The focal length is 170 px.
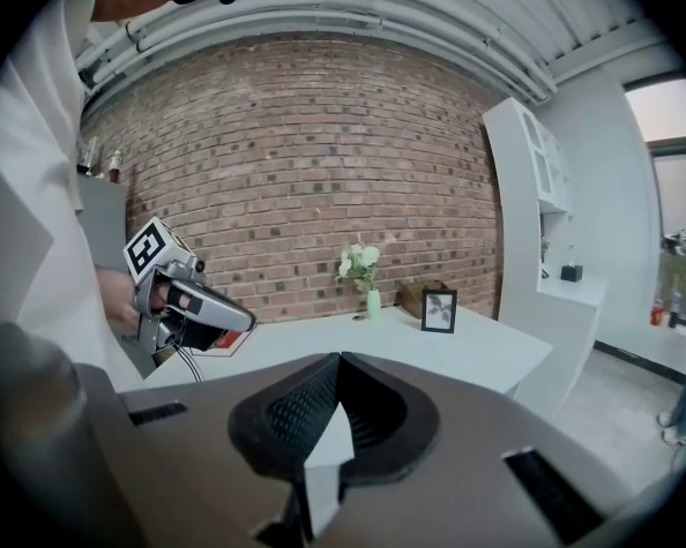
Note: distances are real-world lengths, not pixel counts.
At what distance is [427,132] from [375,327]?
1046 mm

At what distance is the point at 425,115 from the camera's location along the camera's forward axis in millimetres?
728

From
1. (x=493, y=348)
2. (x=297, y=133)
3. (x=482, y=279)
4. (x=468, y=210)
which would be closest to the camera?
(x=493, y=348)

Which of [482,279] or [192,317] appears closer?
[192,317]

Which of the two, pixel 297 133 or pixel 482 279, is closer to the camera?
pixel 297 133

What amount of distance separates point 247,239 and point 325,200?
0.373 meters

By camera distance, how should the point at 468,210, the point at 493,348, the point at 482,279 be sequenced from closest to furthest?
the point at 493,348, the point at 468,210, the point at 482,279

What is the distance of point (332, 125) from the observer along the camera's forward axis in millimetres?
668

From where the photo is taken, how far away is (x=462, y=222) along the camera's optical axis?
853 millimetres

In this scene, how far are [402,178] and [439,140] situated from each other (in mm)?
382

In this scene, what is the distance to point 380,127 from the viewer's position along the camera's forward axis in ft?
2.310

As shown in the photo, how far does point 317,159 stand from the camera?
0.686m

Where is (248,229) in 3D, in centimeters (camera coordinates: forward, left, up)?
(68.2, 40.1, 19.1)

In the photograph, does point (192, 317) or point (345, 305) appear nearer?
point (192, 317)

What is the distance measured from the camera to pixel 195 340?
0.197 metres

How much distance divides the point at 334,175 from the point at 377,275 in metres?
0.490

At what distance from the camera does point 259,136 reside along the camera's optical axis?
0.623 m

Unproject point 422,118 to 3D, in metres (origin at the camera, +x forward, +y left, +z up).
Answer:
(0.727, -0.439, 0.868)

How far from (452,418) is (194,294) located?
0.787ft

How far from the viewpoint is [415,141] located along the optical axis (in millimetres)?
742

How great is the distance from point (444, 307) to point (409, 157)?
0.733m

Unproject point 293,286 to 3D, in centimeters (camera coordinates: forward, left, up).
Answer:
(75.0, 21.4, -5.6)

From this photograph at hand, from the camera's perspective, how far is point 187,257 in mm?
200
